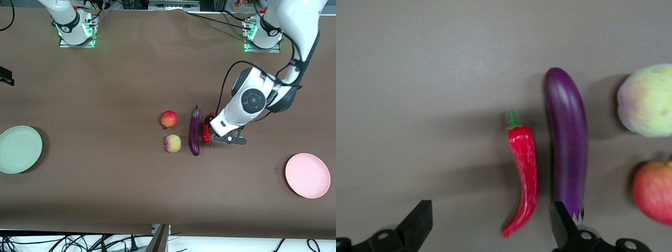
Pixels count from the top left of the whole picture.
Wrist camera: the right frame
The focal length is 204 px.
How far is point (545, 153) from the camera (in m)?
0.268
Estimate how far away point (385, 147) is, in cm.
24.7
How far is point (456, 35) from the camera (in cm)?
22.9
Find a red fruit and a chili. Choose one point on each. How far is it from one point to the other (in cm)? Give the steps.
Red fruit: at (653, 192), depth: about 24.0 cm
Chili: at (524, 178), depth: about 24.8 cm
Difference across the image: about 15.5 cm
Depth difference = 24.8 - 24.0 = 0.8 cm
Total distance = sqrt(difference across the image^2 + depth difference^2) = sqrt(15.5^2 + 0.8^2) = 15.5 cm
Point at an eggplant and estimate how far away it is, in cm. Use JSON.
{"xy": [567, 152], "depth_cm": 23.4}
